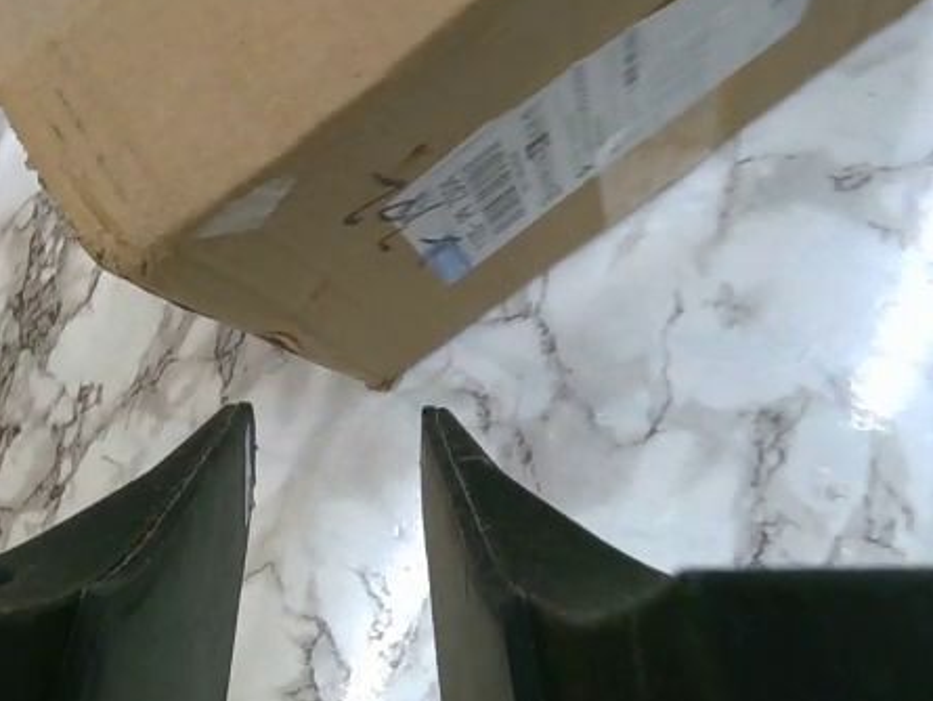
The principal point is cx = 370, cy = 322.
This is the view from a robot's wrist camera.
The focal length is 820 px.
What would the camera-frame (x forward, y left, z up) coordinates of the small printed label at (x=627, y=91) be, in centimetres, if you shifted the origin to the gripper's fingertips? 5.8, -7.1, 7.7
